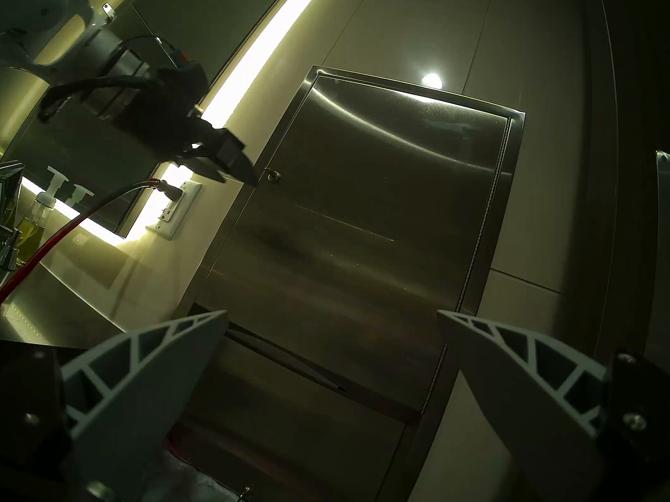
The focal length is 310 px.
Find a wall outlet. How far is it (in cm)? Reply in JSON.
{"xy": [172, 216], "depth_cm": 56.0}
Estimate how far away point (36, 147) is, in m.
0.646
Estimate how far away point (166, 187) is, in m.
0.544
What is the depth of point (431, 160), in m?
0.516
